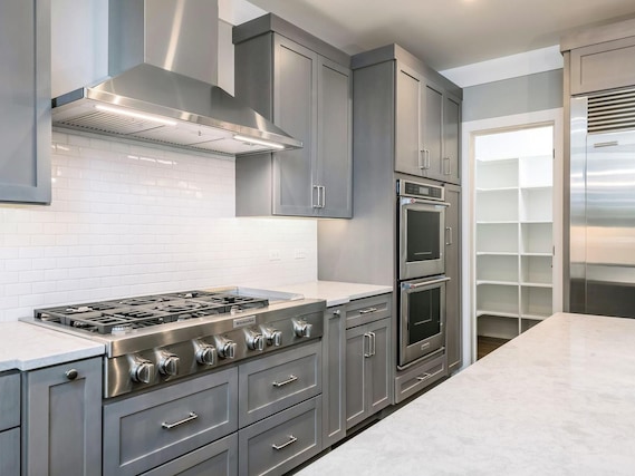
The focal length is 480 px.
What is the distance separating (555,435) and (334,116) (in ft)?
8.91

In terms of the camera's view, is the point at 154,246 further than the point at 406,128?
No

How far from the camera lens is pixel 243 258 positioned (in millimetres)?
3110

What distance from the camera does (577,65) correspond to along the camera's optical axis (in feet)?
10.6

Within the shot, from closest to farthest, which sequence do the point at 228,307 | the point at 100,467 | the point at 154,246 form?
the point at 100,467
the point at 228,307
the point at 154,246

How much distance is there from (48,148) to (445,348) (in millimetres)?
3330

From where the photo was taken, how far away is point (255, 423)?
2.18 m

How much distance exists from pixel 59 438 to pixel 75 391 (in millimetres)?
146

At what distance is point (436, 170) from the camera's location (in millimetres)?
3892

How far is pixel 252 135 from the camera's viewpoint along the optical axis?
2.36 m

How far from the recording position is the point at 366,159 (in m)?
3.45

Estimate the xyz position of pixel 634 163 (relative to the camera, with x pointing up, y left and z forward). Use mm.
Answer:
(467, -1978, 3040)

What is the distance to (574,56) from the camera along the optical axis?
10.6 ft

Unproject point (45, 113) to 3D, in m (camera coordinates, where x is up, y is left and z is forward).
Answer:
(0.46, 1.01, 1.74)

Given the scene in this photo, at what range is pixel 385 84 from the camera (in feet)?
11.0

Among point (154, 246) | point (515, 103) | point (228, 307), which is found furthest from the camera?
point (515, 103)

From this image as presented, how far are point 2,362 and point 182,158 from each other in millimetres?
1579

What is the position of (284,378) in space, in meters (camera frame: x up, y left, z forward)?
(-0.70, 0.17, 2.36)

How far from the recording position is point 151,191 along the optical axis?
2553 mm

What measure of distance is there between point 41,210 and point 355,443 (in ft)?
6.14

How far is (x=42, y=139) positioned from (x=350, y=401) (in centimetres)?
218

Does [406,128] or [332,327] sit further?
[406,128]

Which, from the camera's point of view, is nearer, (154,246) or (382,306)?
(154,246)
